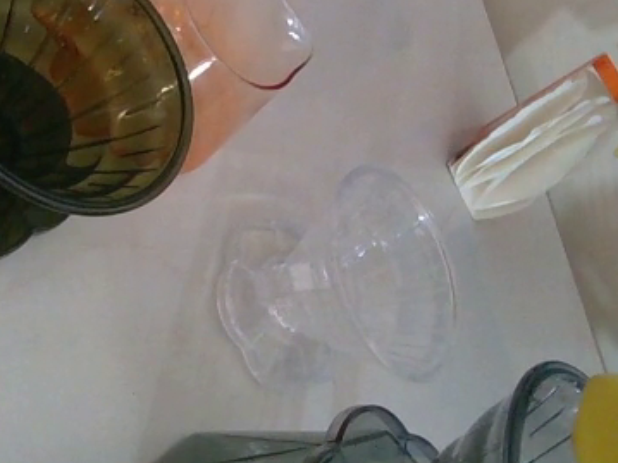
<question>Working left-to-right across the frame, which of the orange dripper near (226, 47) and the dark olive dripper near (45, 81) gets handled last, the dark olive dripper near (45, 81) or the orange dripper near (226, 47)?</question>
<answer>The orange dripper</answer>
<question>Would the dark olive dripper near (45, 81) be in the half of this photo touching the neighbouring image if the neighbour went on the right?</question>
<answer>No</answer>
